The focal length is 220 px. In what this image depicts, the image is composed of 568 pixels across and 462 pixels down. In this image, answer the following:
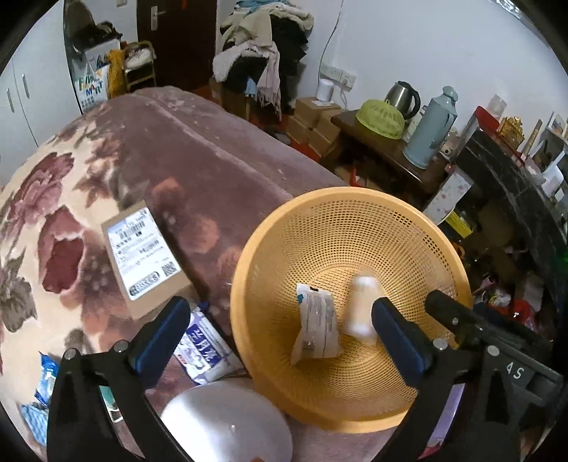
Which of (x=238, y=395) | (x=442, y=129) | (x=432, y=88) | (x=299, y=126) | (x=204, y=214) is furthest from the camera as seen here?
(x=299, y=126)

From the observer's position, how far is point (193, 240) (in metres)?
0.331

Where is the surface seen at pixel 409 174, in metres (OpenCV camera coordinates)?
(0.484, -0.241, 0.721)

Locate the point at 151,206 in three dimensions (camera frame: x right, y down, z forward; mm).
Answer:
(-247, -57, 354)

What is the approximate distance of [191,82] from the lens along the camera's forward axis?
1.600m

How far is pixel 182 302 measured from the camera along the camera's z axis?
0.332ft

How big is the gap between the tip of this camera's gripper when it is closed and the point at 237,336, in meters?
0.077

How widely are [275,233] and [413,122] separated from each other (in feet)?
3.363

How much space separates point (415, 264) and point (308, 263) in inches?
6.14

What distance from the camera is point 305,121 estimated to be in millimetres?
1273

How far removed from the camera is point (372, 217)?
28.4 centimetres

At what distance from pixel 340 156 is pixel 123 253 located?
1053mm

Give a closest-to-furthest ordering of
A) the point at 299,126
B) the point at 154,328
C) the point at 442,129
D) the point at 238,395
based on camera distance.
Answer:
1. the point at 154,328
2. the point at 238,395
3. the point at 442,129
4. the point at 299,126

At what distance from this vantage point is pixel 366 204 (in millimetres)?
276

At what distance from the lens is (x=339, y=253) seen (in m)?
0.313

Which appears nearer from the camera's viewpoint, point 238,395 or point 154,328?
point 154,328

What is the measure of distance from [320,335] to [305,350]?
2.5 cm

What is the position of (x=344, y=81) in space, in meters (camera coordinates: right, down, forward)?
(0.395, -1.006, 1.112)

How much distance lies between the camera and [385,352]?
0.248 m

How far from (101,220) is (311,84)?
1.559m

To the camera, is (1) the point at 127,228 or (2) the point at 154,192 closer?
(1) the point at 127,228

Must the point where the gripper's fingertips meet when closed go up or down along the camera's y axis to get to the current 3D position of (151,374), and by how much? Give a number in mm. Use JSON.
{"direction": "down", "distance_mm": 21}

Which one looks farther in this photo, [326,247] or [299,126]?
[299,126]

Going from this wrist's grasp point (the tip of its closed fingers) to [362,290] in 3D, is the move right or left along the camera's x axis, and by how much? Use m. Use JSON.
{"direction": "right", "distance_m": 0.106}

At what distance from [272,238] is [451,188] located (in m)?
0.741

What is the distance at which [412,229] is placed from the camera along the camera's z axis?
0.263 metres

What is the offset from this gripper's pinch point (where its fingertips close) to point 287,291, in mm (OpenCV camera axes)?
(5, 36, 150)
